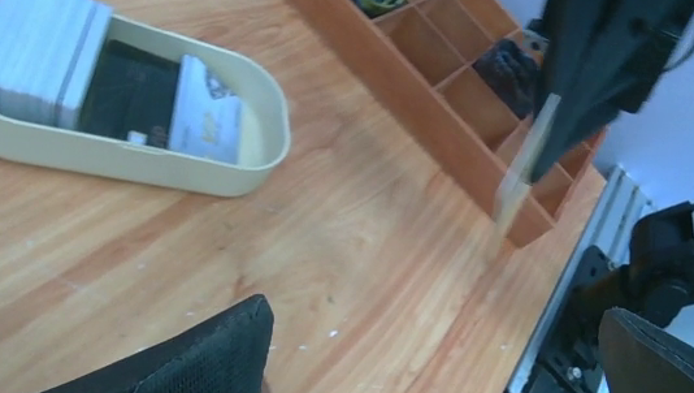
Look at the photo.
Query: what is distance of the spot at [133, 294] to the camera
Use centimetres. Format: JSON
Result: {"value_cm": 34.7}
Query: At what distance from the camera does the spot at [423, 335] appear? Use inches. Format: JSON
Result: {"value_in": 17.0}
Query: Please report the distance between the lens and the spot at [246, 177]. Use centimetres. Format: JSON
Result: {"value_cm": 38.8}
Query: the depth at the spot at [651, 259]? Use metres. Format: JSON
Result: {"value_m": 0.444}
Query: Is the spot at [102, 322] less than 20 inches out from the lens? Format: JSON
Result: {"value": true}
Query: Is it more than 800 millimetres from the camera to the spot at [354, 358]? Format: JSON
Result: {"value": false}
